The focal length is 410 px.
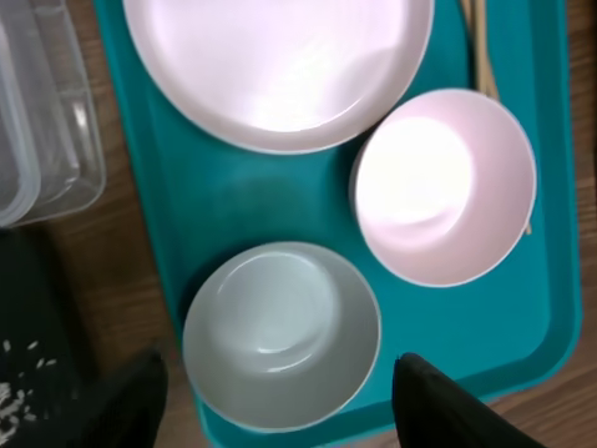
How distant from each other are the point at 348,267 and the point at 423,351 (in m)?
0.122

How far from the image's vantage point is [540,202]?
0.321 metres

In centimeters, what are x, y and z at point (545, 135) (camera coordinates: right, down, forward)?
(18.5, -6.6, 30.9)

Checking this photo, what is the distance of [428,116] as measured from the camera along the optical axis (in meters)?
0.258

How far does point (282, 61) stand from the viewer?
262 mm

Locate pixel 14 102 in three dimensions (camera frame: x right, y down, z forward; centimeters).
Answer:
(-10.7, -4.5, 14.7)

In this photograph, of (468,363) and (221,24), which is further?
(468,363)

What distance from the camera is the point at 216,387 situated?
0.250 metres

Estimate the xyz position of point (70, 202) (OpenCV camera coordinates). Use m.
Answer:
(-0.141, -0.013, 0.244)

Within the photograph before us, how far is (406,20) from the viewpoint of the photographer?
269 millimetres

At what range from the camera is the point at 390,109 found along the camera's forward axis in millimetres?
268

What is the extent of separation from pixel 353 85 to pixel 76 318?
0.241 meters

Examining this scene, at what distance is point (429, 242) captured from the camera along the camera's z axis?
0.290m

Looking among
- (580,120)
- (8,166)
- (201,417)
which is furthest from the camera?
(580,120)

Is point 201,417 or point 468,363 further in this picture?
point 468,363

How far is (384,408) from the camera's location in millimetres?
313

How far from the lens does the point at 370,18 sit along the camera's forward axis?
26.8 cm

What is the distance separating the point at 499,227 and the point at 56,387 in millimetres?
312

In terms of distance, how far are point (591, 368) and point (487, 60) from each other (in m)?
0.280

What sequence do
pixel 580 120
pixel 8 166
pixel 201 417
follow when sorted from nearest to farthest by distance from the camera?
pixel 8 166 → pixel 201 417 → pixel 580 120

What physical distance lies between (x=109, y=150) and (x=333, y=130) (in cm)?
14.5

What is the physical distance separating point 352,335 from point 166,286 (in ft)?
0.418

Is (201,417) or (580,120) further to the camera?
(580,120)
